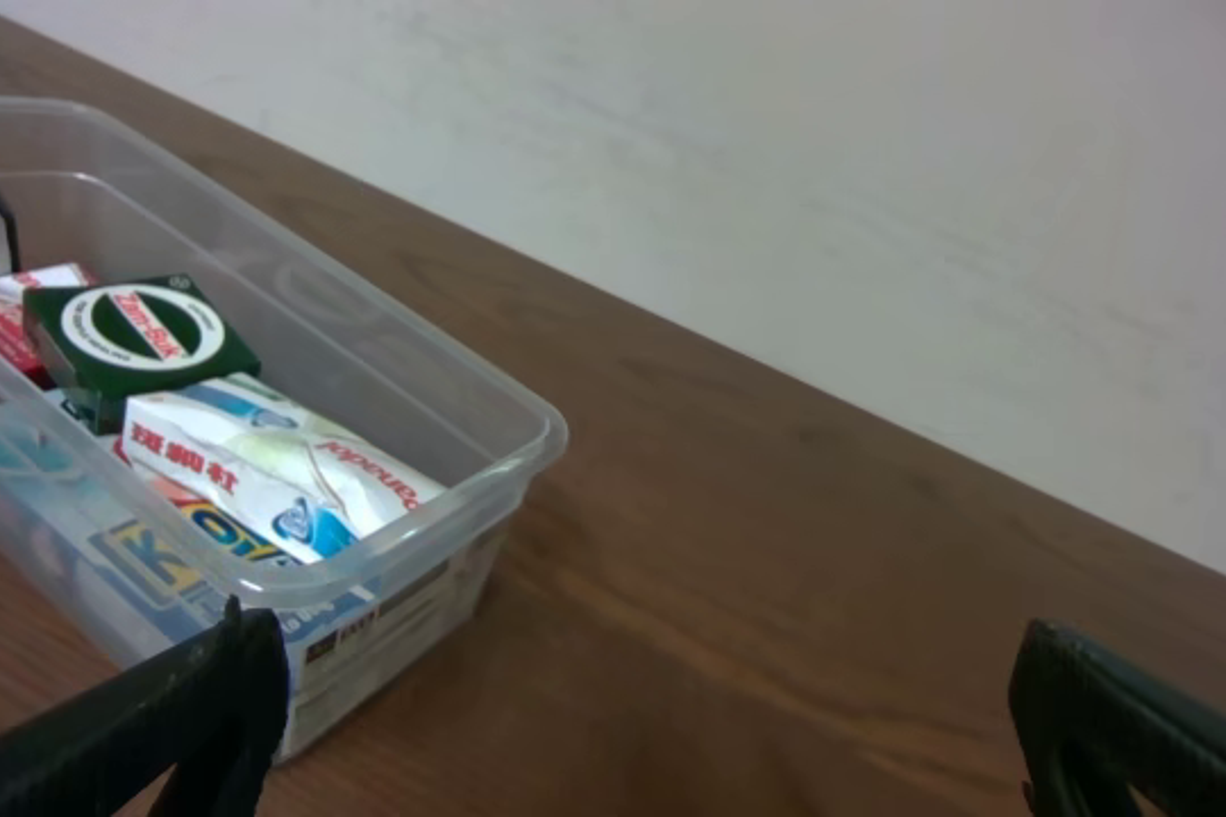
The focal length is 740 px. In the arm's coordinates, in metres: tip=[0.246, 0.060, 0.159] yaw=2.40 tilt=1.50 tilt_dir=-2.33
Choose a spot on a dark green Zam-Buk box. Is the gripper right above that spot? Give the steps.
Dark green Zam-Buk box: at (132, 339)
Where the gripper would land: below the image
Offset right in the image ~ -0.188 m
Offset up in the image ~ 0.202 m
Image right, in the arm's axes = (cos(yaw), sin(yaw)) = (cos(2.40), sin(2.40)) = (-0.737, 0.675)
Image up, in the arm's axes = (-sin(yaw), cos(yaw)) = (-0.675, -0.737)
Move = offset right * image right + offset up * image up = -0.188 * (-0.737, 0.675) + 0.202 * (-0.675, -0.737) = (0.002, -0.276) m
Goal = tip + move = (0.246, 0.060) + (0.002, -0.276) = (0.248, -0.216) m
Distance to move = sqrt(0.002**2 + (-0.276)**2) = 0.276 m
Lined up (within 0.02 m)? 0.276 >= 0.02, so no
